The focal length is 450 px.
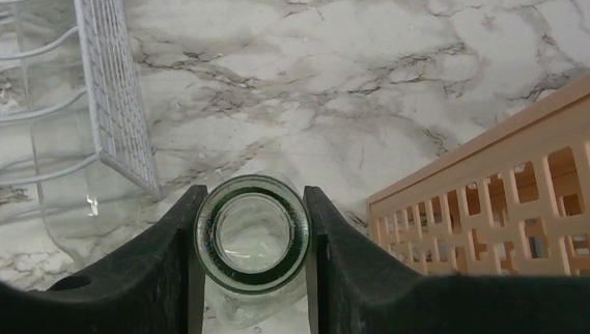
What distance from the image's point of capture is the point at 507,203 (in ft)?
0.602

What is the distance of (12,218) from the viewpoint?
13.65 inches

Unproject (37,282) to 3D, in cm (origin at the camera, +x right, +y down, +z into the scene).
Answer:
(-19.7, 8.8, 33.9)

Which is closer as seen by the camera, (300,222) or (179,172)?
(300,222)

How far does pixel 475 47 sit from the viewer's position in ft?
1.399

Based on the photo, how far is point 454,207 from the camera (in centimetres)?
23.7

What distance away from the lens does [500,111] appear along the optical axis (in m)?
0.414

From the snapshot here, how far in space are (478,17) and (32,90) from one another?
41.5 cm

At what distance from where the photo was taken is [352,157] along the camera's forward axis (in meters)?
0.389

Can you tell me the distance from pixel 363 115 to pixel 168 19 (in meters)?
0.197

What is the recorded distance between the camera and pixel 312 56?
0.406 meters

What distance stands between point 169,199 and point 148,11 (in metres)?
0.174

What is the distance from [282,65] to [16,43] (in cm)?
23.6

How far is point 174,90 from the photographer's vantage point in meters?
0.384

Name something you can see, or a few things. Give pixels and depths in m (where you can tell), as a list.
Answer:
- orange perforated tray (560, 167): 0.158 m
- clear glass wine bottle (251, 234)

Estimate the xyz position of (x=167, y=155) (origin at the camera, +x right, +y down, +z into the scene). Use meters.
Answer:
(-0.107, -0.010, 0.371)

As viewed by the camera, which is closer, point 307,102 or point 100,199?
point 100,199

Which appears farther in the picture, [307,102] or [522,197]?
[307,102]
